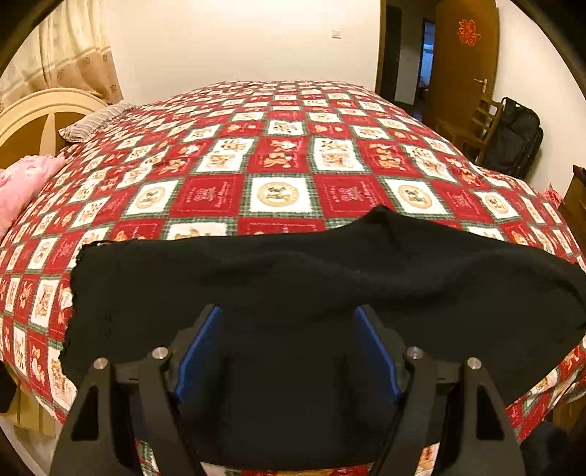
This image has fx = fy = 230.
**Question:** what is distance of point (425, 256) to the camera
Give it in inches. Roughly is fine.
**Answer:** 8in

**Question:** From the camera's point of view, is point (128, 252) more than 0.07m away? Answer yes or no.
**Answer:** yes

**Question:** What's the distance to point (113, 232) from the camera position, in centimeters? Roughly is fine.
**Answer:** 25cm

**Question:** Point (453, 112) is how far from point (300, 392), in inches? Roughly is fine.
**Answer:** 104in

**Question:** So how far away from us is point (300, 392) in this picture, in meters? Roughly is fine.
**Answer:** 0.13m

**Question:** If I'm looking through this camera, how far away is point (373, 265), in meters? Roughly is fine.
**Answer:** 0.19m

